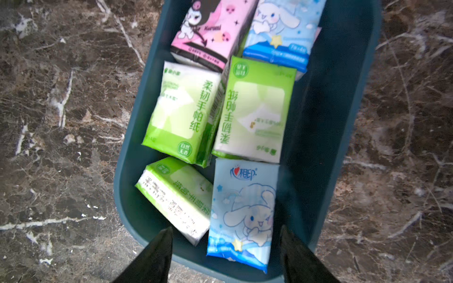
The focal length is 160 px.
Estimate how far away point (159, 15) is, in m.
0.200
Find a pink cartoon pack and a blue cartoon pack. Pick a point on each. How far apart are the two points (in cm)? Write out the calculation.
Pink cartoon pack: pixel (216, 22), depth ~ 13.1 cm
Blue cartoon pack: pixel (244, 180), depth ~ 12.9 cm
Offset across the image ~ 12.3 cm
Depth offset = 13.1 - 12.9 = 0.2 cm
Total distance = sqrt(offset across the image**2 + depth offset**2) = sqrt(12.3**2 + 0.2**2) = 12.3 cm
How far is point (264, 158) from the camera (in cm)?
12.5
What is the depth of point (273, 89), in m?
0.124
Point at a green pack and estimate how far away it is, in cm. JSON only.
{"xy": [177, 189], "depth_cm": 14.0}
